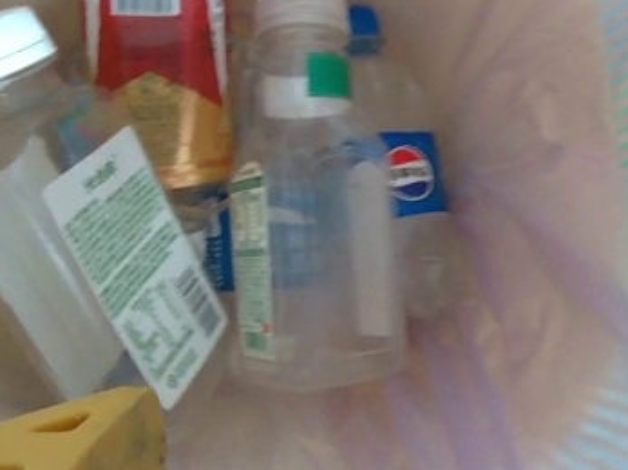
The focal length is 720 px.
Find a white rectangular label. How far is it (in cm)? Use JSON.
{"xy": [109, 208], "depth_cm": 24.4}
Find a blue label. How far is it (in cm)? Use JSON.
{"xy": [415, 167], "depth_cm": 33.6}
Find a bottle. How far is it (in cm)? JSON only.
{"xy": [315, 266], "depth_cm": 28.2}
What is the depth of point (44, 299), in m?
0.230
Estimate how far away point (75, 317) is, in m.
0.233
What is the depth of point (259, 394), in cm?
27.9
